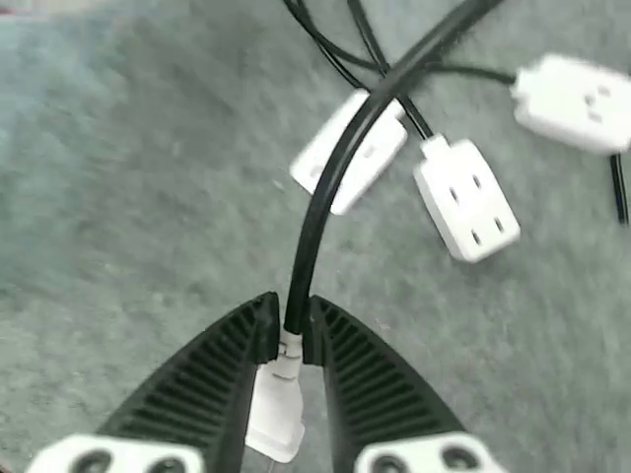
Q: Pixel (79,130) and pixel (400,368): which is further from the camera?
A: Pixel (79,130)
Q: From the camera's point of view, which is nearer: pixel (249,50) or pixel (194,429)?
A: Pixel (194,429)
Q: Pixel (523,330) closer than pixel (177,374)?
A: Nope
Q: What is the depth value of pixel (8,356) (metres)?
A: 0.212 m
Q: Measure how far pixel (8,356) and pixel (79,130) are from each other. Answer in metres.
A: 0.113 m
